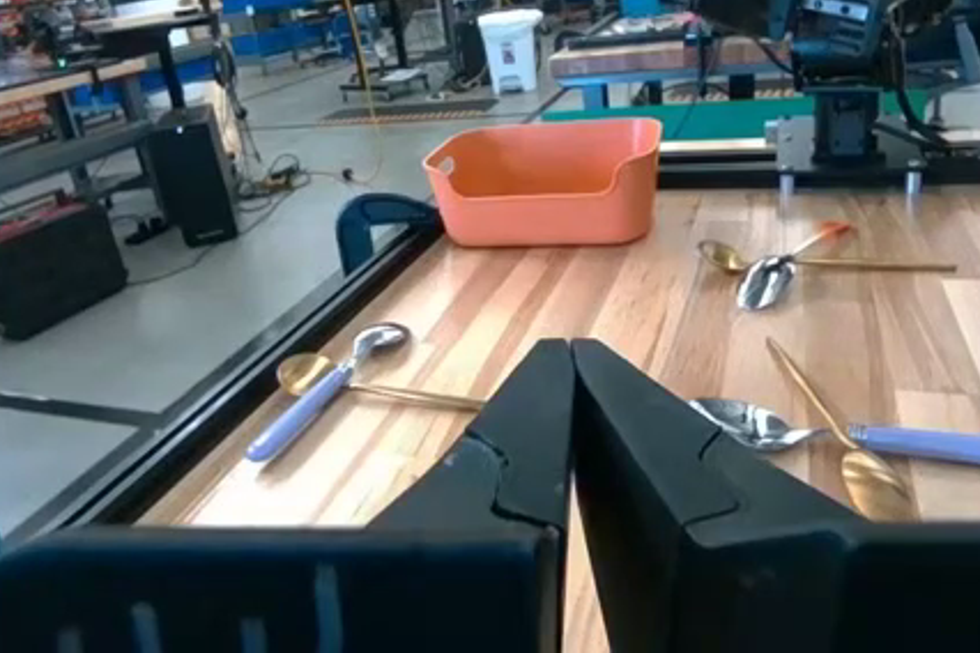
The gold spoon at x=879, y=495: left or right of the hand? Use a full sentence.
In this image, the gold spoon at x=879, y=495 sits on the gripper's right.

I'd like to know the vertical offset, gripper frame, from my fingers' line to the gold spoon at x=879, y=495. A rough figure will do. Use a full sentence.
The up/down offset of the gold spoon at x=879, y=495 from the tool axis, in the end effector's frame, is 16 cm down.

the gold handle at x=778, y=352 less than 20 cm from the end effector fingertips
No.

What is the projected distance from the fingertips to the gold spoon at x=879, y=495 along the approach direction? A rough figure will do. Use a full sentence.
The along-axis distance from the fingertips to the gold spoon at x=879, y=495 works out to 17 cm.

